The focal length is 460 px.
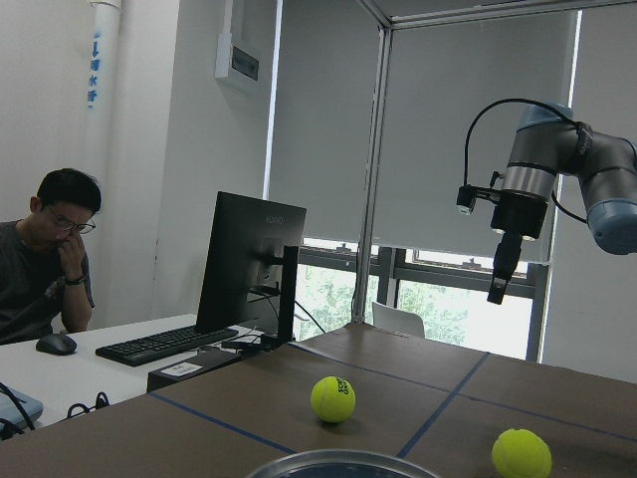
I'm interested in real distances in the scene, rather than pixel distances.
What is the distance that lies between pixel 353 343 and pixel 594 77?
1901 mm

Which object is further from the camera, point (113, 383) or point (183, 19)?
point (183, 19)

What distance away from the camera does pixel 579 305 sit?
2220 mm

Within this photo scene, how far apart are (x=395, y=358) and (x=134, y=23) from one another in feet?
7.243

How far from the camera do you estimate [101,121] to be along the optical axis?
2.377 metres

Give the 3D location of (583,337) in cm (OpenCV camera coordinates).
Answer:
(126.9, 46.0, 220.6)

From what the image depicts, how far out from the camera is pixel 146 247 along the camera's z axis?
91.28 inches

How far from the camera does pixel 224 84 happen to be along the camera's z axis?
2620 mm

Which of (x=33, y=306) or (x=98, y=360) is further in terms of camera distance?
(x=33, y=306)

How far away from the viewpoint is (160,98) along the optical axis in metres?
2.294

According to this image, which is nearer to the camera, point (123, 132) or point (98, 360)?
point (98, 360)

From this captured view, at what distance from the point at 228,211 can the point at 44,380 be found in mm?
532

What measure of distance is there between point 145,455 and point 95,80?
7.535 feet

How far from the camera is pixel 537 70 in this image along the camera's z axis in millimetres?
2364

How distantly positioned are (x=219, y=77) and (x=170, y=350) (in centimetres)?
178.2

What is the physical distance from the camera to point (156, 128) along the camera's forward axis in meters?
2.301

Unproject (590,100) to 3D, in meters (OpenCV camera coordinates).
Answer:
(1.303, -0.675, 2.205)

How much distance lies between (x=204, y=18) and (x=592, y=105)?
1996 mm

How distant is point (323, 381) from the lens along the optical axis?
71.1 centimetres

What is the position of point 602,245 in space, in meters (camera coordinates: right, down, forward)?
(0.395, 0.006, 0.641)

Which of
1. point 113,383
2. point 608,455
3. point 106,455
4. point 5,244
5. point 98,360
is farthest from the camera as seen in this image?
point 5,244

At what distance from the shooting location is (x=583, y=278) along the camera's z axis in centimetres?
221.6

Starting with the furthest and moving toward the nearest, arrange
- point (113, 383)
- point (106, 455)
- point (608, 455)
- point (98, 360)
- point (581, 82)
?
point (581, 82) → point (98, 360) → point (113, 383) → point (608, 455) → point (106, 455)
